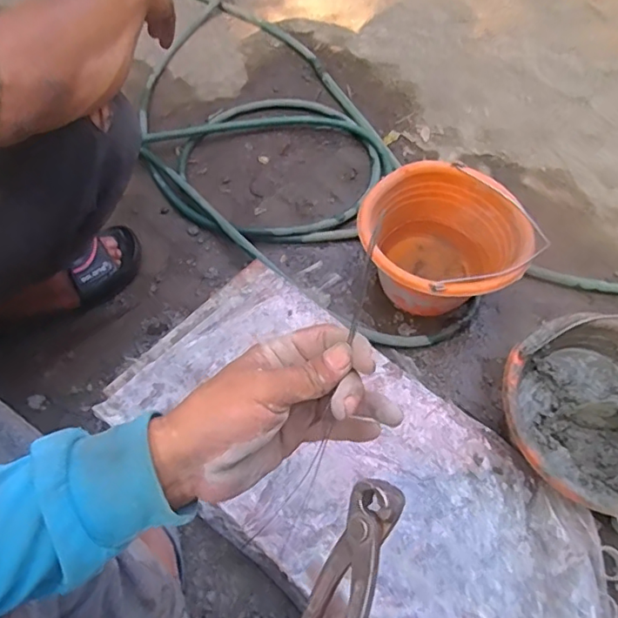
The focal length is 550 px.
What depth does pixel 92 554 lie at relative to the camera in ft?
0.986

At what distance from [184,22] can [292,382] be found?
46.80 inches

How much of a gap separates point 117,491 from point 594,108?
1.248m

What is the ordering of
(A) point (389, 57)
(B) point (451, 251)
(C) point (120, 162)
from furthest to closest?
1. (A) point (389, 57)
2. (B) point (451, 251)
3. (C) point (120, 162)

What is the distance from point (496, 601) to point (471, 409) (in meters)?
0.280

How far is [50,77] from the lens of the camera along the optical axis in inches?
17.26

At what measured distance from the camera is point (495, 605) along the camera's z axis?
65.0 centimetres

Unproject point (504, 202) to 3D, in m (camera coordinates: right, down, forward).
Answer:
(0.310, -0.169, 0.871)

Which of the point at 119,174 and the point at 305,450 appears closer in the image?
the point at 119,174

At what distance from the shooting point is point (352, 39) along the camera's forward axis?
50.33 inches

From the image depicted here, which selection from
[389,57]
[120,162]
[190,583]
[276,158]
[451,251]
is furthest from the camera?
[389,57]

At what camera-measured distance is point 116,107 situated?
0.541m

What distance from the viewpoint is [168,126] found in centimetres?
110.2

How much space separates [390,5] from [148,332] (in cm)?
99.6

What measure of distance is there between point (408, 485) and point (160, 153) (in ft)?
2.508

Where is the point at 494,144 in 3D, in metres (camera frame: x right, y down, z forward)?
(0.380, -0.335, 1.122)

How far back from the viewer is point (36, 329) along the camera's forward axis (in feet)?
2.871

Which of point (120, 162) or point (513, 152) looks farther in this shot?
point (513, 152)

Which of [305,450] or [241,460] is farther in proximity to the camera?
[305,450]

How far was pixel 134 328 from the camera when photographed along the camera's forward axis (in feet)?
2.950

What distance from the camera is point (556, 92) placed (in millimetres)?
1193

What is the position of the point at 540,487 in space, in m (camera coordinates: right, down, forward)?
(0.300, 0.231, 0.710)

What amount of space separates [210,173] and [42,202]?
551 mm
